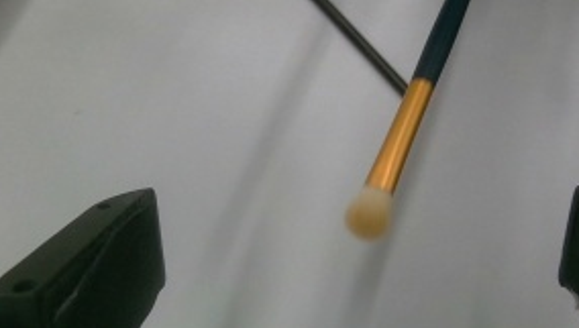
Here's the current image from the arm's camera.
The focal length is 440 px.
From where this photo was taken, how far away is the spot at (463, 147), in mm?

around 200 mm

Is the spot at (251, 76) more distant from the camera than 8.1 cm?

yes

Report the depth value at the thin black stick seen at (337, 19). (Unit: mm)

around 214 mm

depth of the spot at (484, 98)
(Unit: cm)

around 21.0 cm

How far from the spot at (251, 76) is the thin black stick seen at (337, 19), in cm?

around 5.1 cm

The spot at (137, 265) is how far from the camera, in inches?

around 3.2 in

